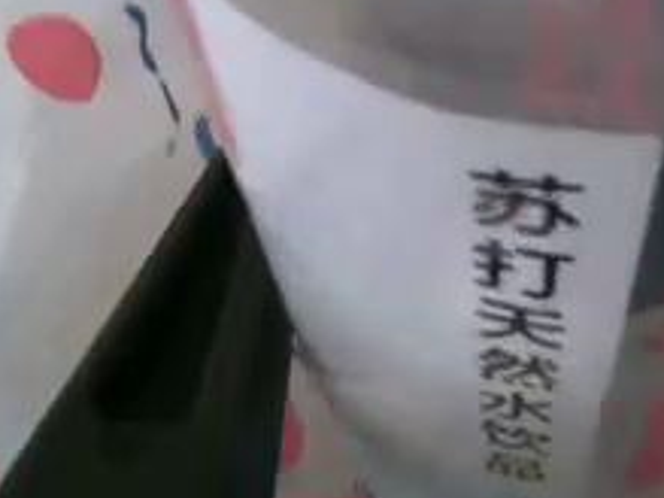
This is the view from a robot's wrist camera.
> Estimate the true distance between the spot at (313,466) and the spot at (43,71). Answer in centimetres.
9.9 cm
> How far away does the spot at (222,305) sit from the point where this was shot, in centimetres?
9.1 cm
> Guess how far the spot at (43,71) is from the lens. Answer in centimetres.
11.3 cm
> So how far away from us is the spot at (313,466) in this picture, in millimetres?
188 mm
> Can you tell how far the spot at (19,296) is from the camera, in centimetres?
11.2 cm
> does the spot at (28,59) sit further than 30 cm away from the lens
no
